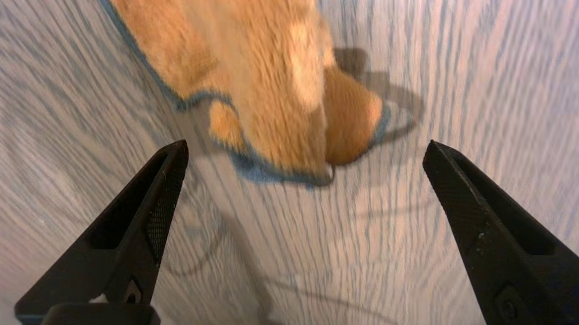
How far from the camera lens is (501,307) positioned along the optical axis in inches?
3.10

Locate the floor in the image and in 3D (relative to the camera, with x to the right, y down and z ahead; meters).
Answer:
(484, 86), at (0.102, -0.040, 0.167)

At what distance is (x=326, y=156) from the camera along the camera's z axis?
0.124m

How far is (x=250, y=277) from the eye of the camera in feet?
0.879

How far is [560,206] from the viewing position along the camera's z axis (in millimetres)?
233

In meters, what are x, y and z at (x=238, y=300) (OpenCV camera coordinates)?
(-0.048, 0.127, 0.290)

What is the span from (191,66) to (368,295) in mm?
260

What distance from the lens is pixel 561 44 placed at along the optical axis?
0.508ft

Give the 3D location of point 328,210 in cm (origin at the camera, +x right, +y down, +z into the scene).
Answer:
(2.6, 3.2, 21.9)

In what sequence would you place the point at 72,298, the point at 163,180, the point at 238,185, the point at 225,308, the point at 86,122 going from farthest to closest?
the point at 225,308 > the point at 238,185 > the point at 86,122 > the point at 163,180 > the point at 72,298

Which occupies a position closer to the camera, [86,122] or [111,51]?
[111,51]

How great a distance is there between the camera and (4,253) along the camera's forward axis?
23.0 cm

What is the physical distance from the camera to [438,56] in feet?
0.506

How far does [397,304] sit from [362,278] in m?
0.068

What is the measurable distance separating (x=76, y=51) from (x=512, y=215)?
180mm

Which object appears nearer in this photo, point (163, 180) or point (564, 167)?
point (163, 180)

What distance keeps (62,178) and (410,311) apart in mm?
329

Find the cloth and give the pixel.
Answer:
(263, 71)

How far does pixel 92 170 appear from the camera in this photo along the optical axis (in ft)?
0.609
